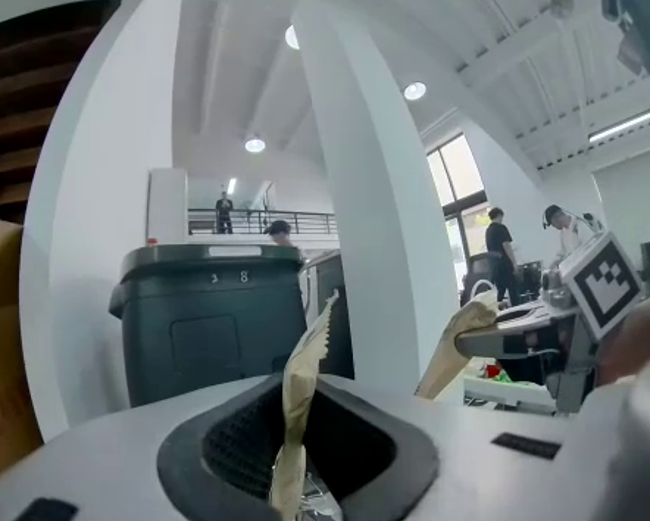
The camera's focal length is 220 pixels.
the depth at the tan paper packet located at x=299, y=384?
Close to 0.09 metres.
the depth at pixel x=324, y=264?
Close to 1.03 metres.
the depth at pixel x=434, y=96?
Close to 4.23 metres.
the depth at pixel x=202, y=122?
Close to 4.75 metres.
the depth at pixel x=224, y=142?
Close to 5.45 metres.
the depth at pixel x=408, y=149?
Close to 0.57 metres.
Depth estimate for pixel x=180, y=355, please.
Approximately 0.41 metres.
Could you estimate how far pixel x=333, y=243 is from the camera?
Depth: 7.16 metres.
